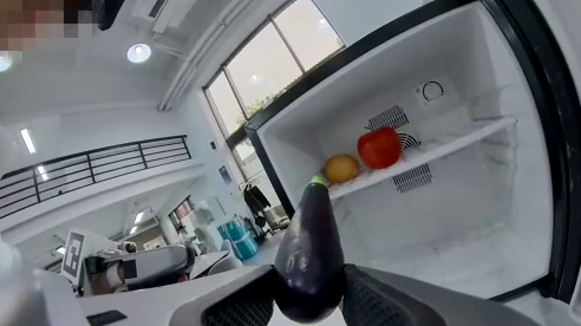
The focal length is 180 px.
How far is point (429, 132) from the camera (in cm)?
34.3
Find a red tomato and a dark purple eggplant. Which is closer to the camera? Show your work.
Red tomato: pixel (380, 150), depth ≈ 28.5 cm
Dark purple eggplant: pixel (309, 289), depth ≈ 7.9 cm
Compare the depths: 7.9 < 28.5
Answer: dark purple eggplant
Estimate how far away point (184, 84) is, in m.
3.559
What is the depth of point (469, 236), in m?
0.327
